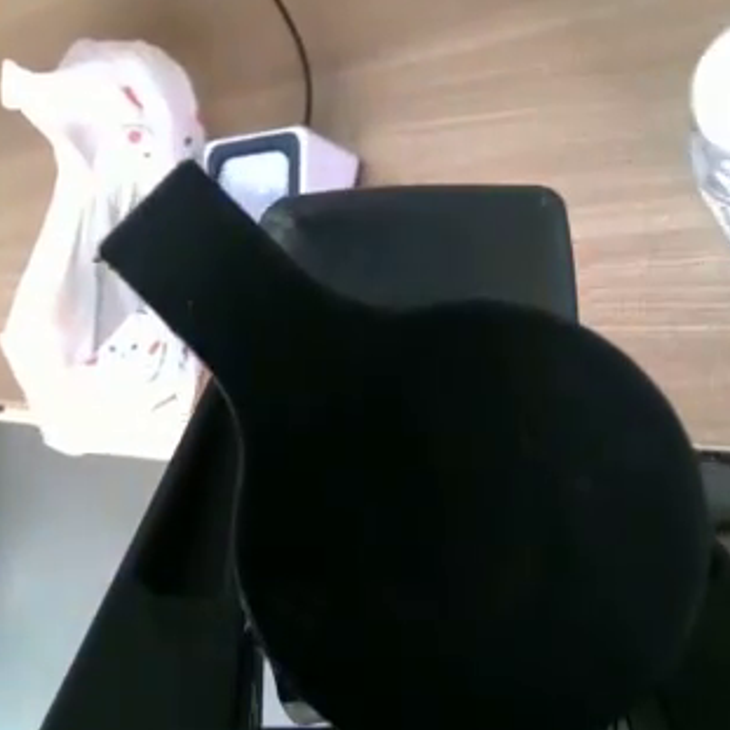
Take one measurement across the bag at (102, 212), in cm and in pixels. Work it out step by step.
Real size ≈ 33.5 cm
Edge pixels: (102, 43), (102, 451)
Apparent size = 451 - 43 = 408 px
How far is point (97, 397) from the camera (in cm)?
55.3
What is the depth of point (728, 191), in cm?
25.8
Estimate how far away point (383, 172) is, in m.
0.53
